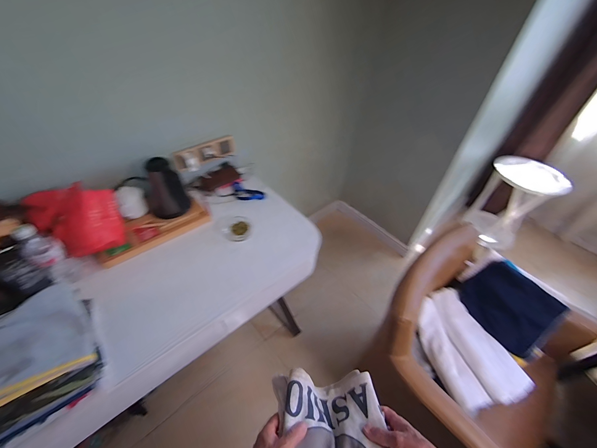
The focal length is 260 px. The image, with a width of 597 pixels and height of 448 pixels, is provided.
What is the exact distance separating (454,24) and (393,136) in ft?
2.084

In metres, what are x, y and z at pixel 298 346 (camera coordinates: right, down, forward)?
(-0.003, 0.655, 1.416)

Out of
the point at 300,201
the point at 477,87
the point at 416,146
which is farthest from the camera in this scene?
the point at 300,201

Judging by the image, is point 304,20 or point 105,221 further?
point 304,20

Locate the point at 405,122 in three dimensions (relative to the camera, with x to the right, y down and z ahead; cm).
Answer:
(67.7, -63.9, 167.6)

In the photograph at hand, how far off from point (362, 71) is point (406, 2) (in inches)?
15.25

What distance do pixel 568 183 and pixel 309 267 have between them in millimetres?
1655

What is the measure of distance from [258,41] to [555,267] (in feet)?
7.717

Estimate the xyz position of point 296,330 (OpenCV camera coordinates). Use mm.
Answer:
(-11, 580, 1437)

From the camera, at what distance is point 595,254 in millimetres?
1785

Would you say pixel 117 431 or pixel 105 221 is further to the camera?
pixel 117 431

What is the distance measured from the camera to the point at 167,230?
958mm

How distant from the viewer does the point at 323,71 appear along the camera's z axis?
171.1 cm

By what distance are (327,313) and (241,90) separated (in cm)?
141.7

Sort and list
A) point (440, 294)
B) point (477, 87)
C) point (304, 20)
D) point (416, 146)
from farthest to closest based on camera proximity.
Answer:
point (416, 146) > point (304, 20) > point (477, 87) > point (440, 294)

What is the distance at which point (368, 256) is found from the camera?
180.8cm

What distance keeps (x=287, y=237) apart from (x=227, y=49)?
1.120 meters

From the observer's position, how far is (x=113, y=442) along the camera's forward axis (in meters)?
1.104

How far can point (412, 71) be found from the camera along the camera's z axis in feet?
4.955

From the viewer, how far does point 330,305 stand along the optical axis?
5.215 feet

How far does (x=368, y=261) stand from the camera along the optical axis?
1788mm

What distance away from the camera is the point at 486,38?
1.139 metres

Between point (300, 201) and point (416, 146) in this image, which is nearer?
point (416, 146)
